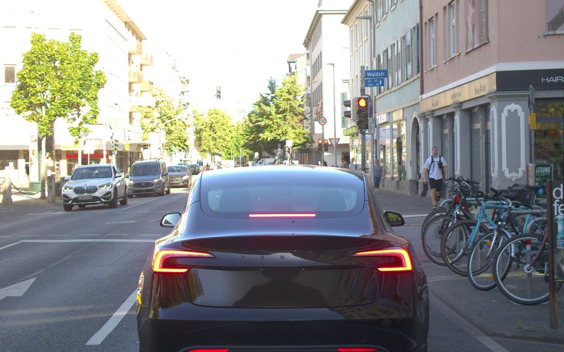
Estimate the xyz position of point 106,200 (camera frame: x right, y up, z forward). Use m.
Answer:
(-5.94, -0.96, 34.47)

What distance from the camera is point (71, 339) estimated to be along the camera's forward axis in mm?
8643

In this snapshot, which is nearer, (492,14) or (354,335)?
(354,335)

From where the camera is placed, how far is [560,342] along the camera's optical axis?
8200 mm

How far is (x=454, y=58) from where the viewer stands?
3503 cm

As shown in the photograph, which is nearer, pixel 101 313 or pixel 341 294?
pixel 341 294

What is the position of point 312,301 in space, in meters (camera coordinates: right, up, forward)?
(0.18, -0.72, 5.69)

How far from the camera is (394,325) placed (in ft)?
19.0

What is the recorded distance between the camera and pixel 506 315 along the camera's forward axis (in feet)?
31.6

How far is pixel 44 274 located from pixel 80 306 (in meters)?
3.23

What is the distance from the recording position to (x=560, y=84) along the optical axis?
87.6ft

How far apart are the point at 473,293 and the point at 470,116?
855 inches

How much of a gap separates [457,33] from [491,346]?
89.4 ft

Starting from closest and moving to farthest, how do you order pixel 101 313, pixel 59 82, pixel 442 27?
1. pixel 101 313
2. pixel 442 27
3. pixel 59 82

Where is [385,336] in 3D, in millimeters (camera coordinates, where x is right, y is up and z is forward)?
(595, -922, 5685)

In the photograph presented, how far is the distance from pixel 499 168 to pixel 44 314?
2202 centimetres

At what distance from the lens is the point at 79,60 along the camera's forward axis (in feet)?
147

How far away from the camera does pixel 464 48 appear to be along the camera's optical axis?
1298 inches

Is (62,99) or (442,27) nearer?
(442,27)

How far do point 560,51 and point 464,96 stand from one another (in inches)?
245

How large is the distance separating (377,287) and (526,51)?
22.6m

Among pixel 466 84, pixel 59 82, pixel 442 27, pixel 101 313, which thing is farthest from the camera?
pixel 59 82

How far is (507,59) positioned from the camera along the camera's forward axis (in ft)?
89.7
